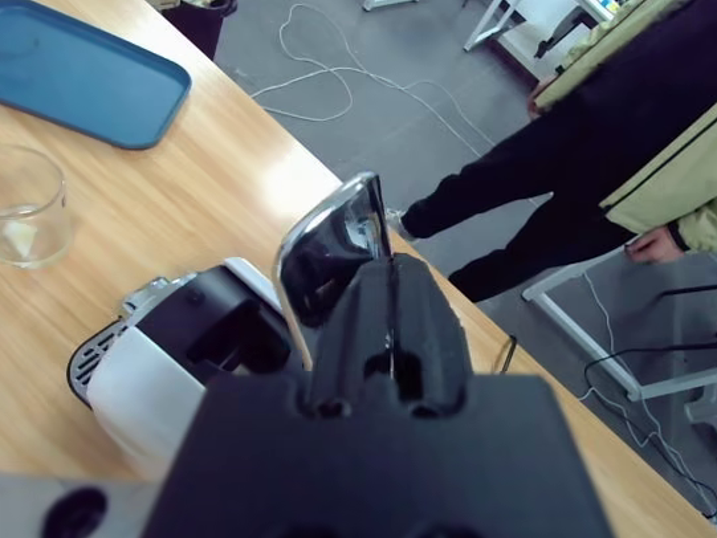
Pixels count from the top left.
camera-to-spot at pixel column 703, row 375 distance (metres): 1.55
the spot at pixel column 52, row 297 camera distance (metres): 0.35
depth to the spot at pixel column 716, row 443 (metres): 1.93
